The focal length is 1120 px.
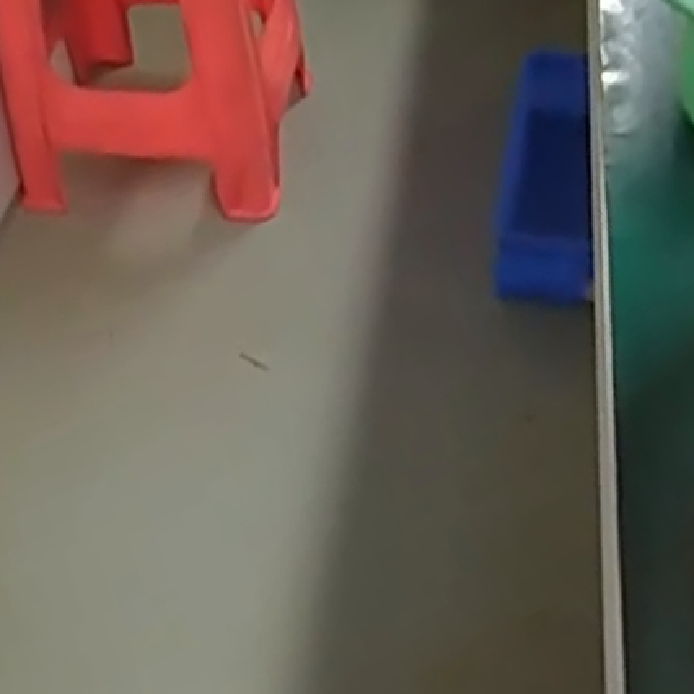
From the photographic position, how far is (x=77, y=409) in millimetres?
1398

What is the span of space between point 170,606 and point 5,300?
53.7cm

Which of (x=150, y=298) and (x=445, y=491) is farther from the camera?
(x=150, y=298)

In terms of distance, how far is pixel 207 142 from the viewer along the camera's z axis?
147.3 cm

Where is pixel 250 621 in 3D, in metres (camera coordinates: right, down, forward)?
(-0.105, 0.298, 1.242)

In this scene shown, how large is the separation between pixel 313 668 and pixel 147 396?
398 mm

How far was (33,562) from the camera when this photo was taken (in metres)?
1.254

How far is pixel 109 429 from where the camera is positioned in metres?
1.366

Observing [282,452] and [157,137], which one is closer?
[282,452]

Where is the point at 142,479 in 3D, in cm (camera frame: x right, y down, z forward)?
(-23.6, 15.2, 130.9)

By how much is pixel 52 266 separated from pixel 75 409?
0.267 metres

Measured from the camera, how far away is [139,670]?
48.33 inches

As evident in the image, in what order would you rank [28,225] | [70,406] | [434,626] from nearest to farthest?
[434,626] < [70,406] < [28,225]

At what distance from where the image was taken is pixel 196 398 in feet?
4.519

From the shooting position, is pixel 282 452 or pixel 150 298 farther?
pixel 150 298

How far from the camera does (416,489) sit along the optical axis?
1246 mm

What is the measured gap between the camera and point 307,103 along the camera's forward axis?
1.700 metres

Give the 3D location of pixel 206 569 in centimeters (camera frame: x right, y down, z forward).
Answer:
(-15.6, 24.6, 126.4)

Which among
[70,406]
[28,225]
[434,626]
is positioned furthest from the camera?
[28,225]

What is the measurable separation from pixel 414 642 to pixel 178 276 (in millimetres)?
607

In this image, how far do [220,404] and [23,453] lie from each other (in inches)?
9.34

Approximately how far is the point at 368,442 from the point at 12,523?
408 mm

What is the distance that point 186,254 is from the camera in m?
1.542
